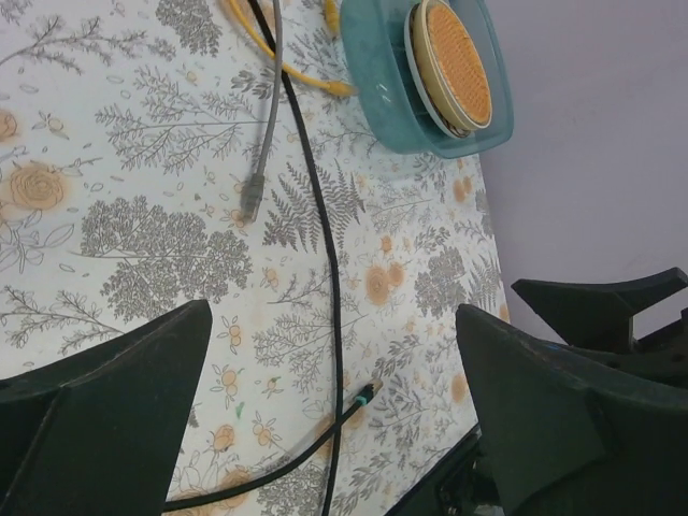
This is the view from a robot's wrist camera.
<question>Is the spot at (20, 290) nearer to the camera than the spot at (86, 127), or the other way round?</question>
<answer>spot at (20, 290)</answer>
<question>Looking at this photo, is the spot at (442, 75) farther from the camera than the spot at (300, 151)? Return a boolean.</question>
<answer>True</answer>
<question>Which one is more in the foreground, the spot at (492, 241) or the spot at (543, 406)?</question>
<answer>spot at (543, 406)</answer>
<question>Could you estimate how far the spot at (676, 303) is from the camera? Measure in cm. Just the number.</question>
<answer>63.3</answer>
<question>Determine the distance from the spot at (676, 303) to the spot at (543, 406). Measure in cm. Just the number.</question>
<answer>72.4</answer>
<question>I need the actual distance from the spot at (300, 151) to the spot at (442, 75), not the on-screen one. Measure in cm. Just the number.</question>
<answer>25.0</answer>
<question>Next, the distance between the spot at (20, 290) and the spot at (492, 241). Measure in cm. Just the number.</question>
<answer>69.0</answer>
